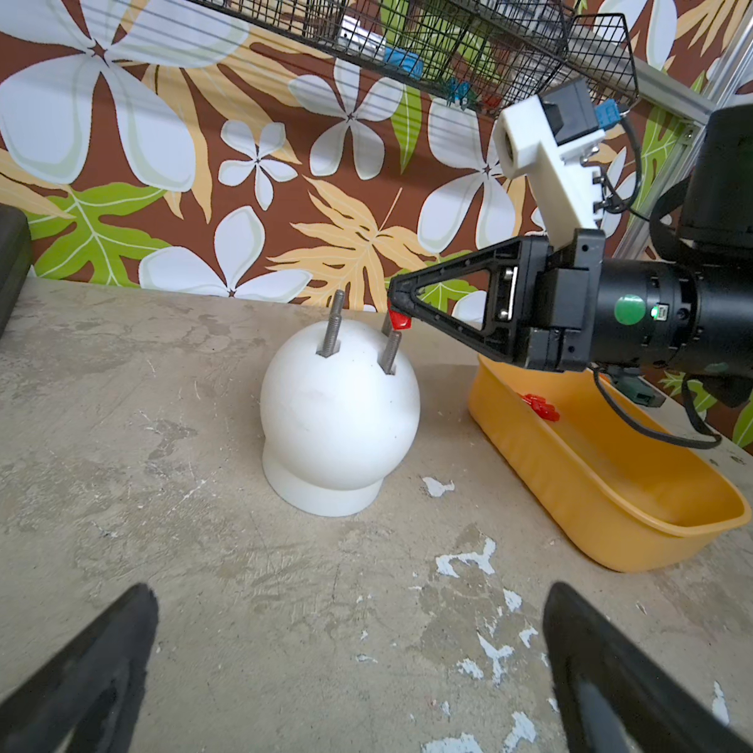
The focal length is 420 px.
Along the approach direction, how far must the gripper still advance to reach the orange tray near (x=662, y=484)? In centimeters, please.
26.2

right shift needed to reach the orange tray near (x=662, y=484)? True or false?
true

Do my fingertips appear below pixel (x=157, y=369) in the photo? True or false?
true

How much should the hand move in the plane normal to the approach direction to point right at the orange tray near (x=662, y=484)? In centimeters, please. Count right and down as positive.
(30.5, 19.5)

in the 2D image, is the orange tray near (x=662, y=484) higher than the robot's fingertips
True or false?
true

